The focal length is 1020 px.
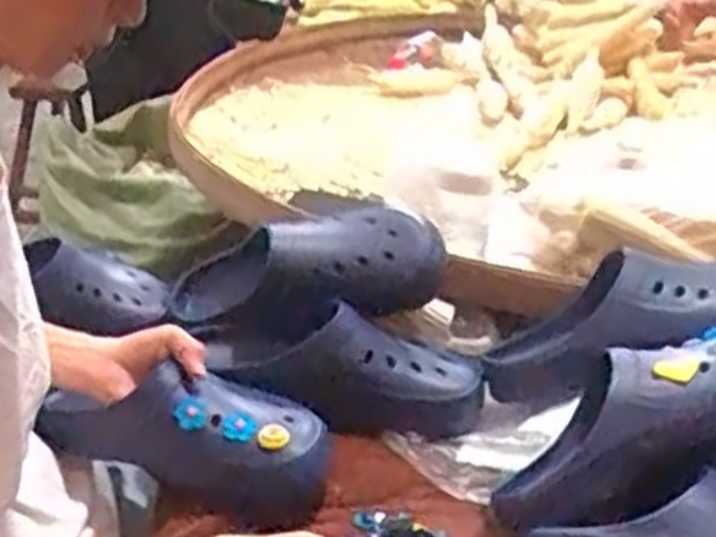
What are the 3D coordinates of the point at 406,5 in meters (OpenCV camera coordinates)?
(0.113, -0.618, 2.391)

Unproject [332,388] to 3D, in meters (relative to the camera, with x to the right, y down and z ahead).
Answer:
(-0.025, 0.116, 0.983)

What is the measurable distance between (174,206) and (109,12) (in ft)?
4.65

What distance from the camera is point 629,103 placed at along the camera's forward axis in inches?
65.11

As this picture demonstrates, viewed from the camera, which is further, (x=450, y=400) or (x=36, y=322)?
(x=450, y=400)

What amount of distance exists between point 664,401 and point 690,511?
4.03 inches

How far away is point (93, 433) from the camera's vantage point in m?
0.89

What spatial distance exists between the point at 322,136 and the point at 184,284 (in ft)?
1.69

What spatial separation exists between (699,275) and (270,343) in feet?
1.35

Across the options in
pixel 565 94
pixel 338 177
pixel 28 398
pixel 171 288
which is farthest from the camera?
pixel 565 94

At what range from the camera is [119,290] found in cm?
110.7

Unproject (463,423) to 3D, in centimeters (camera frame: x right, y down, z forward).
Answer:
(9.8, 14.5, 95.3)

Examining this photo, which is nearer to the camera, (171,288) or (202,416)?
(202,416)

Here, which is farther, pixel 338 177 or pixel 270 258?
pixel 338 177

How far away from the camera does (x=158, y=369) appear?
84.3 cm

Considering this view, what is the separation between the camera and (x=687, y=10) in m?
1.81

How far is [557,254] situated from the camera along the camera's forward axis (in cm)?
107.1

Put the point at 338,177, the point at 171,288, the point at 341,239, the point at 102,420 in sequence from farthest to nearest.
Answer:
1. the point at 338,177
2. the point at 171,288
3. the point at 341,239
4. the point at 102,420

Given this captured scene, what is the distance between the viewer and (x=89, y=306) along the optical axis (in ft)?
3.61

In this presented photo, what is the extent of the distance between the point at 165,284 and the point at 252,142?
532 mm

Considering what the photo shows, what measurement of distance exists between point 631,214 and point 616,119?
0.67m

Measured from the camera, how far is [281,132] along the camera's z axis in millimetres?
1611

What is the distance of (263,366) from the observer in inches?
40.20
